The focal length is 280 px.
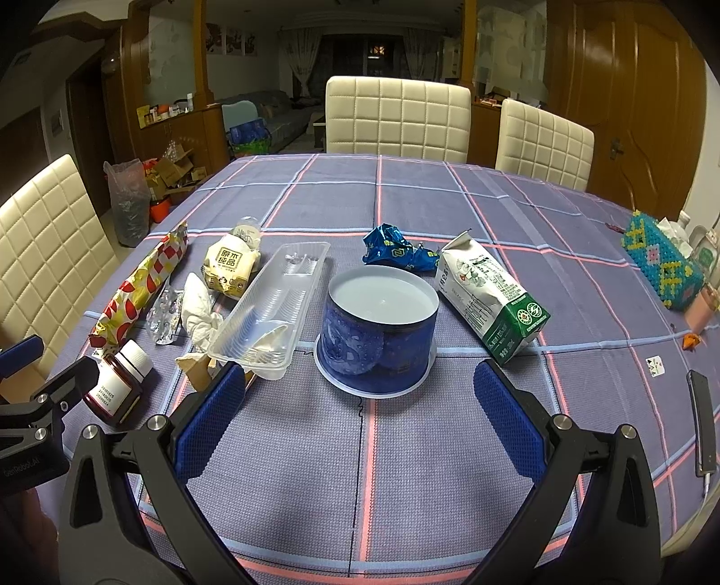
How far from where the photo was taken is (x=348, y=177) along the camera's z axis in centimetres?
47.5

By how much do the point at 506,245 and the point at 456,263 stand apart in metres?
0.168

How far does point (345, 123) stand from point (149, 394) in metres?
0.705

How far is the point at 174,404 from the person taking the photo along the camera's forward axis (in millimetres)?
164

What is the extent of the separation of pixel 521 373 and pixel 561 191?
1.994ft

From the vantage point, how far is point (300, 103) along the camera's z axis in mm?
4530

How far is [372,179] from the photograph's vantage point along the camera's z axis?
47.4cm

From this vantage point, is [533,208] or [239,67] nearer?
[533,208]

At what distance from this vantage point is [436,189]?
451 mm

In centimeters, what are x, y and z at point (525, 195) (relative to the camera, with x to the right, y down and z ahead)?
(34.4, -19.4, 47.8)

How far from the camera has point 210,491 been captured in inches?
4.80

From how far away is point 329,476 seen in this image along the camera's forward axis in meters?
0.140

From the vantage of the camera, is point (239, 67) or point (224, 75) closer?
point (224, 75)

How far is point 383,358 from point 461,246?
13.2cm

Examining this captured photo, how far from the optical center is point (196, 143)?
179.1cm

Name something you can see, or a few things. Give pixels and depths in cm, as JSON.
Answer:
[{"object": "white-and-green milk carton", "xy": [491, 295], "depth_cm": 19.0}, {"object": "round blue tub", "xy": [380, 331], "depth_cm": 14.4}, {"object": "counter", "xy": [405, 450], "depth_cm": 15.3}]

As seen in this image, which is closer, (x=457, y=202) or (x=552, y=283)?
(x=552, y=283)

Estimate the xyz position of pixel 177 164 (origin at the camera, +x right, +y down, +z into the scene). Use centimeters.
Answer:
(-148.6, -101.2, 174.0)
